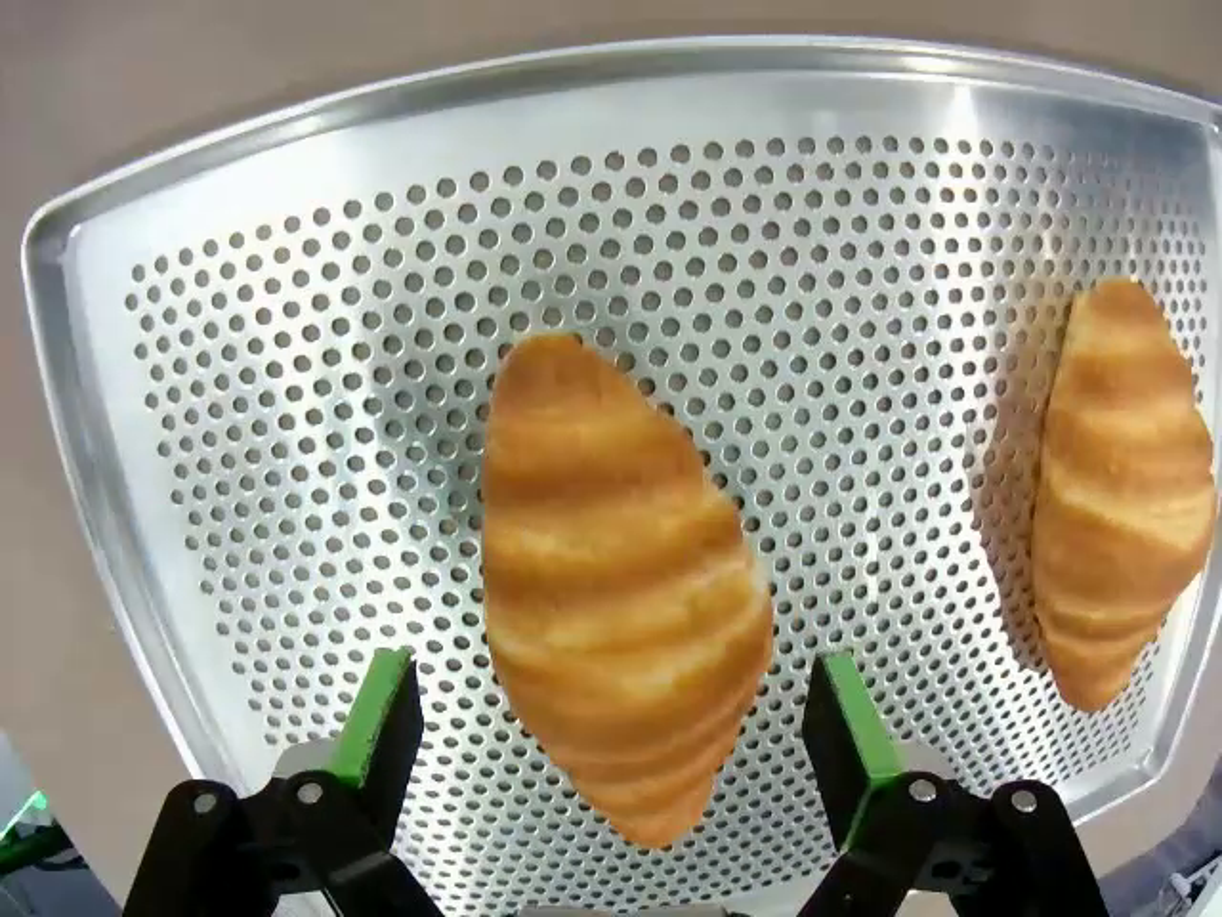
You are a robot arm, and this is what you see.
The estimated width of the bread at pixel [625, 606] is 64 millimetres.
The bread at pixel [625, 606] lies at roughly 141 millimetres from the camera.
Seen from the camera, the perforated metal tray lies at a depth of 164 millimetres.
